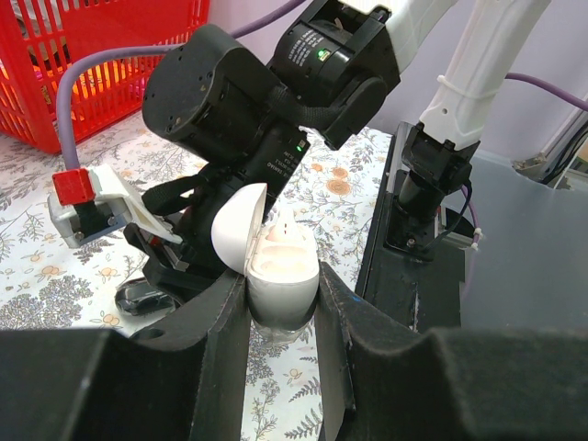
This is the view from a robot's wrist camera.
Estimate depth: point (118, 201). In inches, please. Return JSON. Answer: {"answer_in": 8.6}
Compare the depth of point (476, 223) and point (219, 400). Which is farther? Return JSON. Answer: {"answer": "point (476, 223)"}
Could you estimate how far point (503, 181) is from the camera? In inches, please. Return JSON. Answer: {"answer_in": 26.9}
